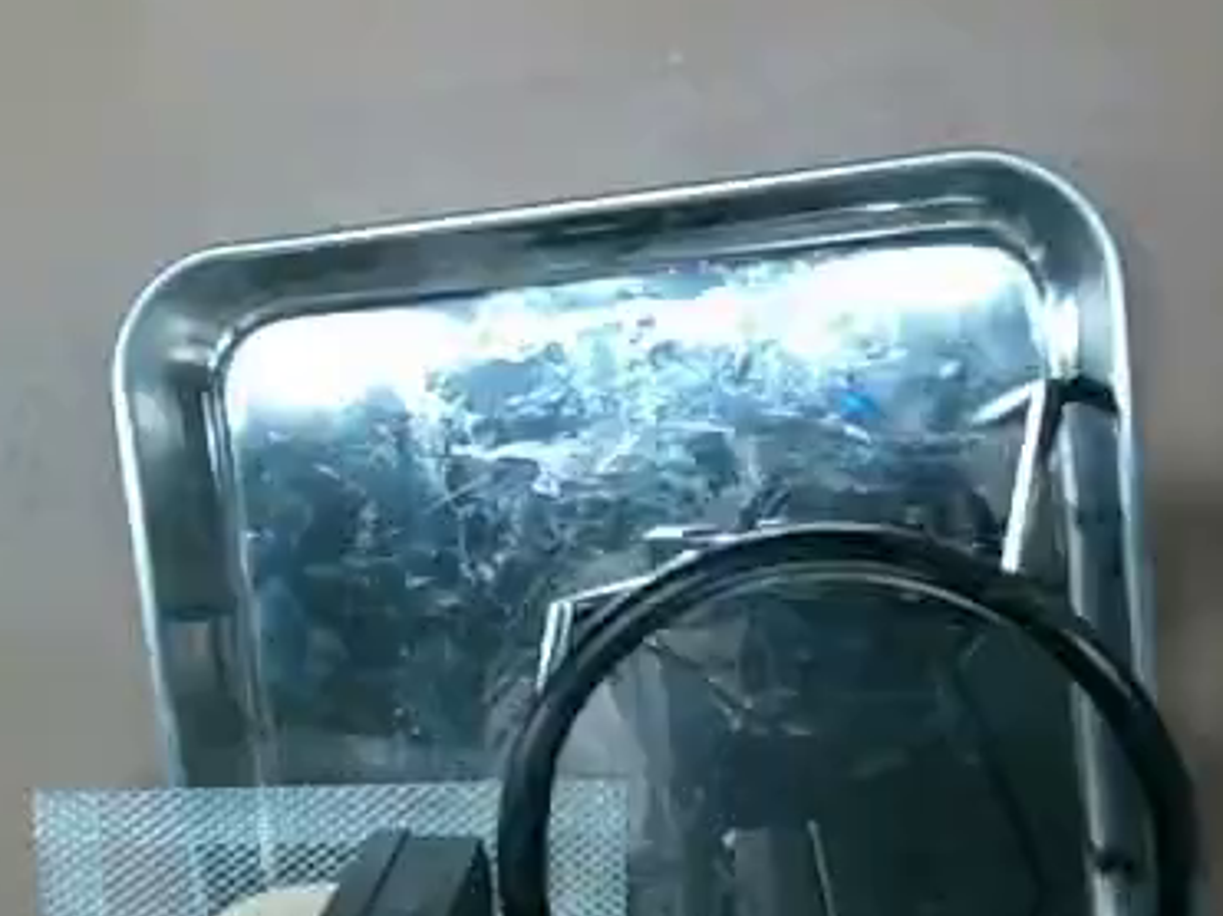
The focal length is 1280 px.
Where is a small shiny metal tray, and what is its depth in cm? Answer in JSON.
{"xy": [407, 436], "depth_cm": 27.7}
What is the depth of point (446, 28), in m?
0.271
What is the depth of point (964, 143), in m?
0.258
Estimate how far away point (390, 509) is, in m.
0.279
